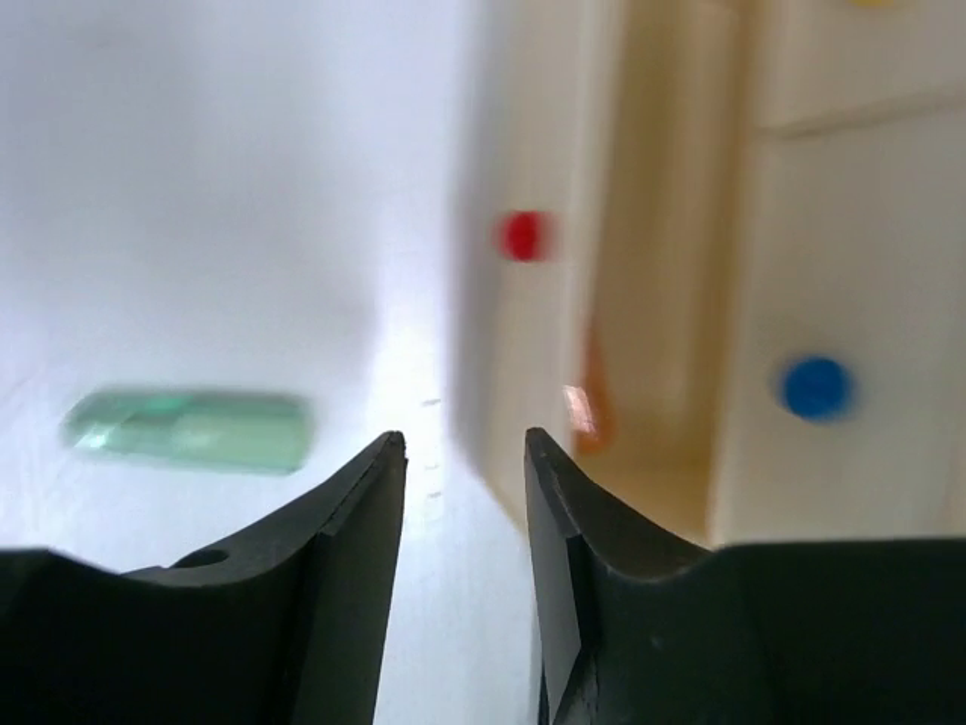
fingertip-to-green tube lateral offset: Left 0.100 meters
gripper tip distance to the red knob: 0.096 meters
the green tube observed depth: 0.226 meters
